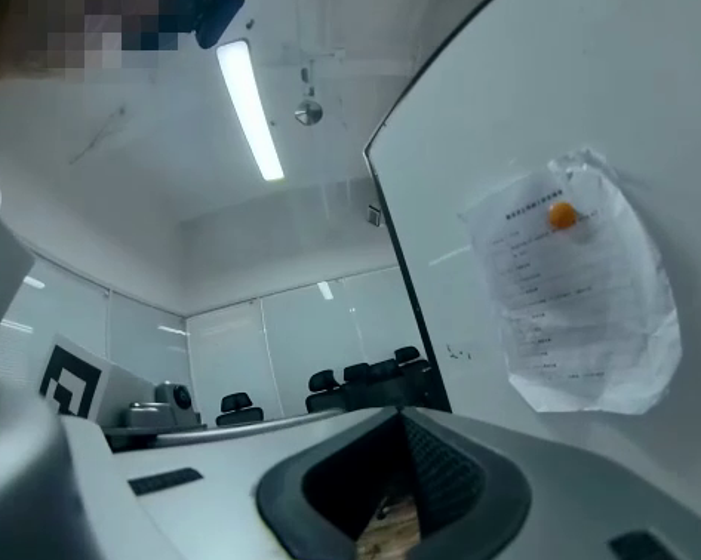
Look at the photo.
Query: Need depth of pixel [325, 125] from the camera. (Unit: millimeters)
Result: 2161
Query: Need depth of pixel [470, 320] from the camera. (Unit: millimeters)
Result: 294
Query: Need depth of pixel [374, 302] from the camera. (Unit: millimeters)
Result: 2837
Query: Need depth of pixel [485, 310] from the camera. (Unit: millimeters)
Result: 272
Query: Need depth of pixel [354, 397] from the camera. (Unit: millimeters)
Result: 1870
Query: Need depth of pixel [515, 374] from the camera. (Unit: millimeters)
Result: 224
